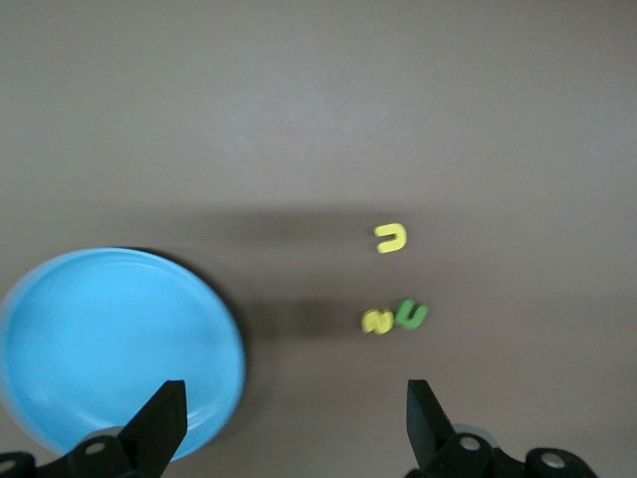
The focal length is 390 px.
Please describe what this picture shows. The picture shows a round blue plate and three small letter-like pieces, two yellow and one green, on a plain grey-brown surface, with black gripper fingers at the lower edge.
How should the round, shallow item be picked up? Grip it gently by the rim.
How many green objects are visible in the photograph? One
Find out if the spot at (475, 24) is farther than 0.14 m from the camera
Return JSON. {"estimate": true}
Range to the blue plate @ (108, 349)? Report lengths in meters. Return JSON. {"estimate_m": 0.34}
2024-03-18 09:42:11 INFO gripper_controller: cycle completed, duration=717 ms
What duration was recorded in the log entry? 717 ms
